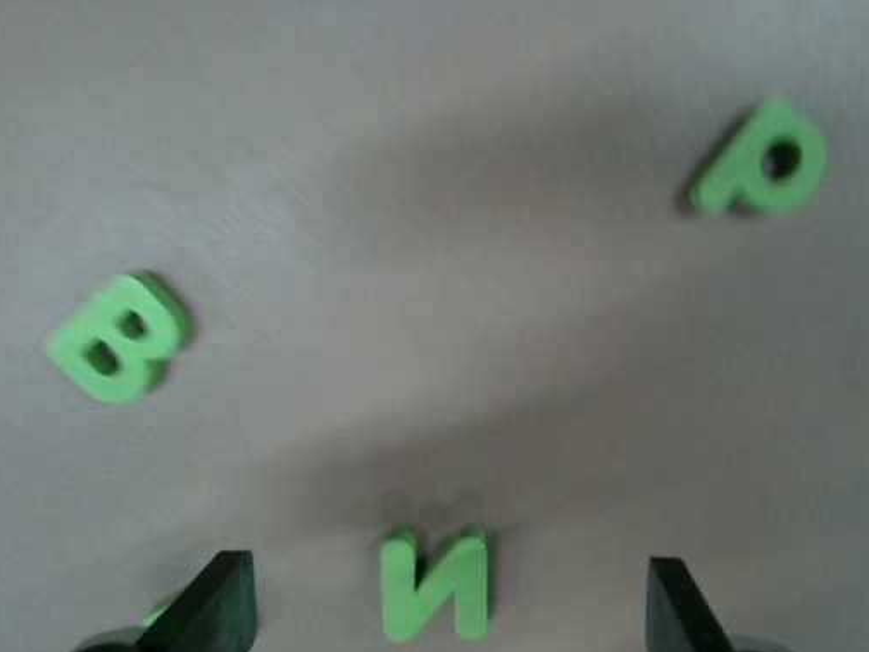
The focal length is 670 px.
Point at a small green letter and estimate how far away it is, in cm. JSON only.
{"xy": [114, 347], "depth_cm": 16.9}
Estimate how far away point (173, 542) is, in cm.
18.7
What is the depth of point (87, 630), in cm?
19.0
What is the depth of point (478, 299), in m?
0.179
